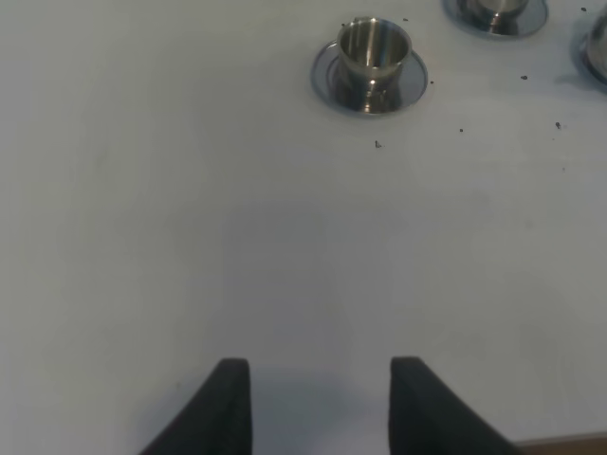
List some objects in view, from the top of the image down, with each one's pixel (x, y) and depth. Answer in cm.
- stainless steel saucer: [525, 21]; 55.5 cm
- stainless steel cup: [373, 51]; 50.2 cm
- stainless steel saucer: [411, 84]; 50.4 cm

